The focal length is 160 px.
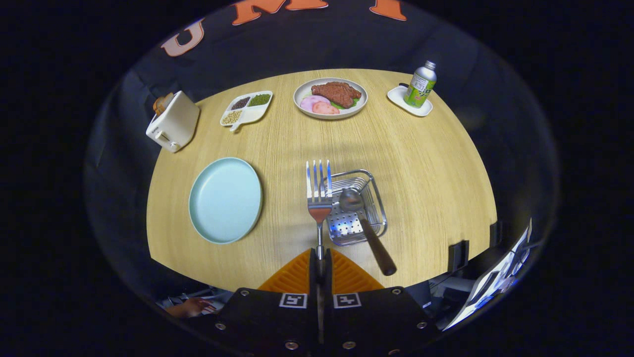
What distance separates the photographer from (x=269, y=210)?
12.08 inches

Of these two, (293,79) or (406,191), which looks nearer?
(406,191)

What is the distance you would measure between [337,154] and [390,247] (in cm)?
24.0

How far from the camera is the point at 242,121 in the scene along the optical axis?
384 mm

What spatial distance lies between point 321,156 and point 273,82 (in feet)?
1.46

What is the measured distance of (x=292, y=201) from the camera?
30.9cm

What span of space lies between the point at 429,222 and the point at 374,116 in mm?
319

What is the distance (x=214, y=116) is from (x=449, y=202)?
0.76 metres

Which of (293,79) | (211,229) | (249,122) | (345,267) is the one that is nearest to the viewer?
(345,267)

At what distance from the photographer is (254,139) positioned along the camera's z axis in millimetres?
373

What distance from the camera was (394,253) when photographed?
259mm

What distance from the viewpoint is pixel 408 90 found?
1.131 ft

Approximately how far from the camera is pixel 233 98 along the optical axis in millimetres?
469

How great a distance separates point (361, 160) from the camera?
329mm

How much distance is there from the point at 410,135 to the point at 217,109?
2.135 feet

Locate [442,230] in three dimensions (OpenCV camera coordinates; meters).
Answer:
(0.257, 0.110, 0.261)

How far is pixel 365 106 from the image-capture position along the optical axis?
385 mm

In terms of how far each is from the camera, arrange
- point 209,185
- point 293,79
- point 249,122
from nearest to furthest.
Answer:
point 209,185 < point 249,122 < point 293,79

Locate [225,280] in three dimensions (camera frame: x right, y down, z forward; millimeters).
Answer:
(-220, 251, 259)

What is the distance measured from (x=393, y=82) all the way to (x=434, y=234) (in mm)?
570

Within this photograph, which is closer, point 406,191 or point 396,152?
point 406,191

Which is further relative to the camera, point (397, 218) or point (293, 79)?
point (293, 79)

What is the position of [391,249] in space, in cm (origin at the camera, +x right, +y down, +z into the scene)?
(13.2, 13.8, 26.3)
